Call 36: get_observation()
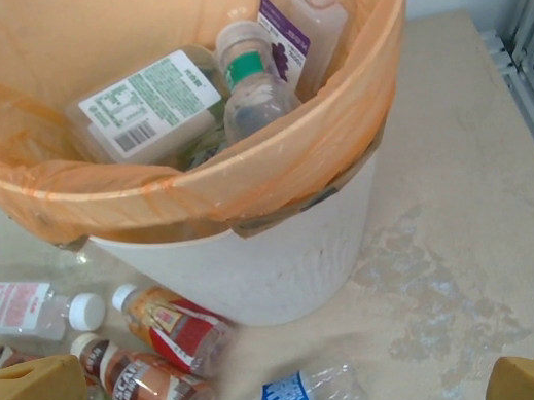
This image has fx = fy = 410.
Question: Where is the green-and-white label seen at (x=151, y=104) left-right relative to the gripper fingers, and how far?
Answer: left 10.2cm

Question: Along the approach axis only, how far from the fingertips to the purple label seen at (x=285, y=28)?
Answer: around 25.7cm

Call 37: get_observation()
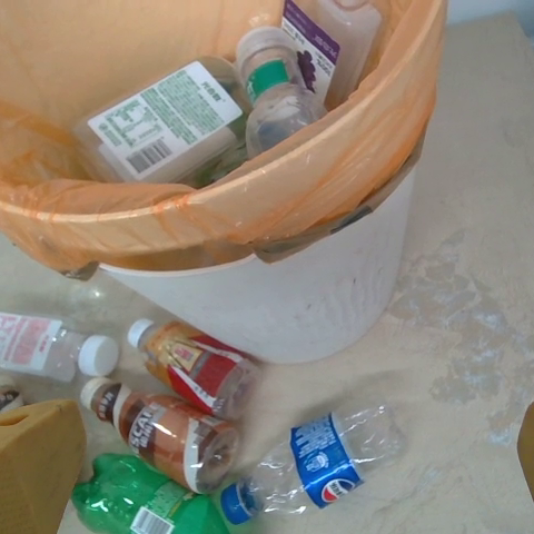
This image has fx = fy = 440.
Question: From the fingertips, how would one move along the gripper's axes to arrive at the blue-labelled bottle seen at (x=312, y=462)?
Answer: right 0.8cm; down 21.8cm; forward 16.6cm

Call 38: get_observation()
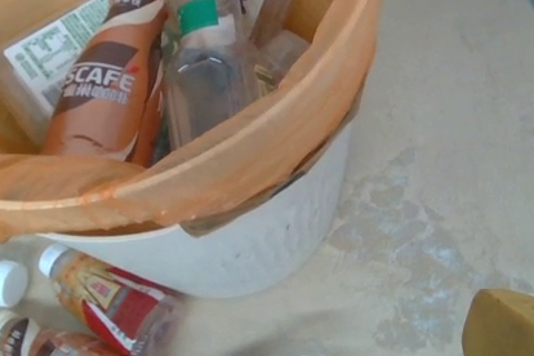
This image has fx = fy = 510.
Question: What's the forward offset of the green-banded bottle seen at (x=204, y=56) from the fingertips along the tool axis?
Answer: around 20.4cm

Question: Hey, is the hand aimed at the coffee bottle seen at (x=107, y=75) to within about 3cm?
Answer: no

